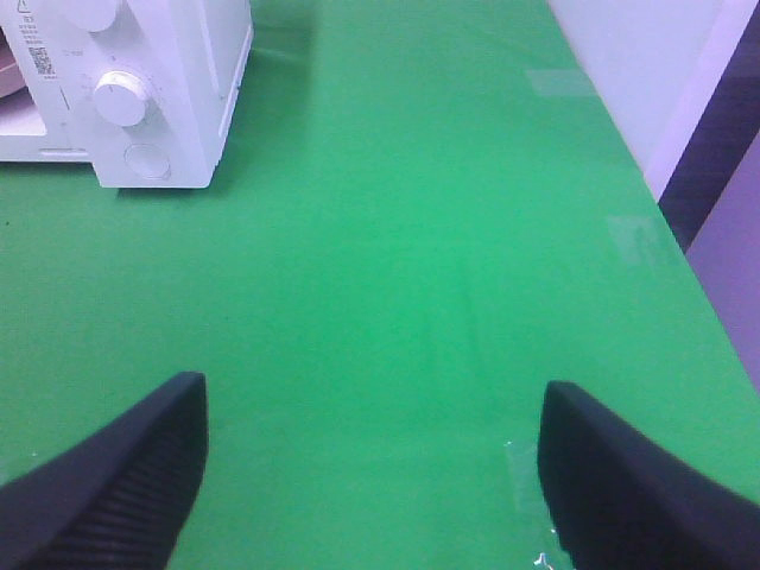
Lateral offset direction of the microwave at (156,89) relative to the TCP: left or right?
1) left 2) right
1) left
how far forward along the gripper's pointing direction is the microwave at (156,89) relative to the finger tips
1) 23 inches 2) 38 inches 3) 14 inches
3) 14 inches
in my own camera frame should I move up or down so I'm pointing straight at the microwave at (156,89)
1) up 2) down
1) up
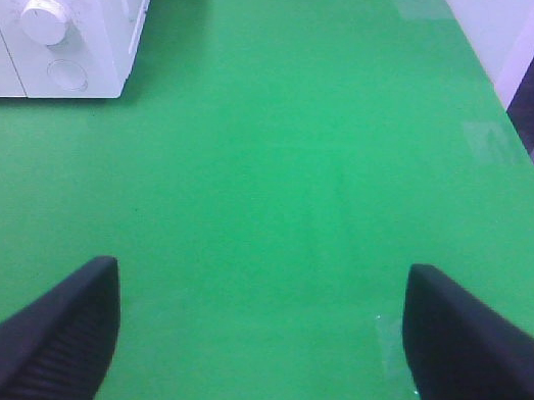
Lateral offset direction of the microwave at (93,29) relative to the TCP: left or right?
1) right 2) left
2) left
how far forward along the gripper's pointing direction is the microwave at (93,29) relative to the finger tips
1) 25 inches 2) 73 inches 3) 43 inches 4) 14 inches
4) 14 inches
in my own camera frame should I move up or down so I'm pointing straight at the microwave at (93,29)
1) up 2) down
1) up
